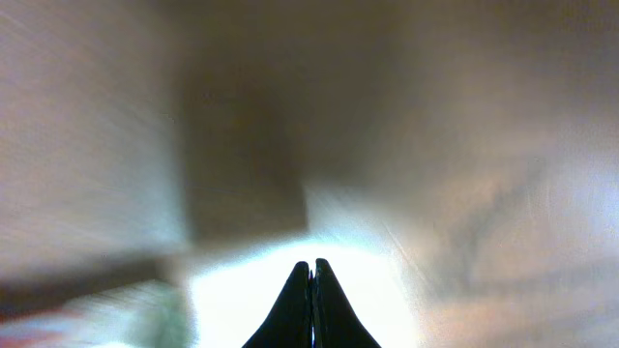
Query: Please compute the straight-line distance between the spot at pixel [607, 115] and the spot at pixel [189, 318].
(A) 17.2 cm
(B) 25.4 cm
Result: (A)
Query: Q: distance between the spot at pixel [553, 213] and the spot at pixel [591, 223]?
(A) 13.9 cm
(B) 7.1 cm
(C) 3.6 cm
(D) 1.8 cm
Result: (D)
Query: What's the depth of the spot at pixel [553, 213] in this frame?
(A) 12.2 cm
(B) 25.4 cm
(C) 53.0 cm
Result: (A)
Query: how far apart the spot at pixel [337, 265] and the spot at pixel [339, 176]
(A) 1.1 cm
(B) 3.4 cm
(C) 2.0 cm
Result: (B)
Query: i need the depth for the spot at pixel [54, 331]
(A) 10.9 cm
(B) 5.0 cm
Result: (A)
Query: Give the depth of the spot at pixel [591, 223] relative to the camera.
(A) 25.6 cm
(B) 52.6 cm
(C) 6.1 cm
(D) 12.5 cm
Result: (D)
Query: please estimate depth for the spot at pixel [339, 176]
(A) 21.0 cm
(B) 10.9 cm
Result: (B)
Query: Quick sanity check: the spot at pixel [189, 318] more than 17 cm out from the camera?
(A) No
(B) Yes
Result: (A)
